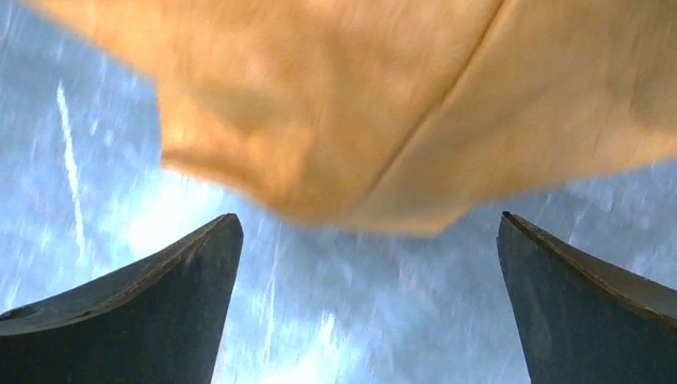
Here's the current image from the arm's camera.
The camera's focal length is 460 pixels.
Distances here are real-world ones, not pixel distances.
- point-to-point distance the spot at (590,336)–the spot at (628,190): 10.0 centimetres
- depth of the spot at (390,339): 17.9 centimetres
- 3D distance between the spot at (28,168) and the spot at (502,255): 18.1 centimetres
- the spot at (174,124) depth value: 15.9 centimetres
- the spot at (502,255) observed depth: 14.3 centimetres
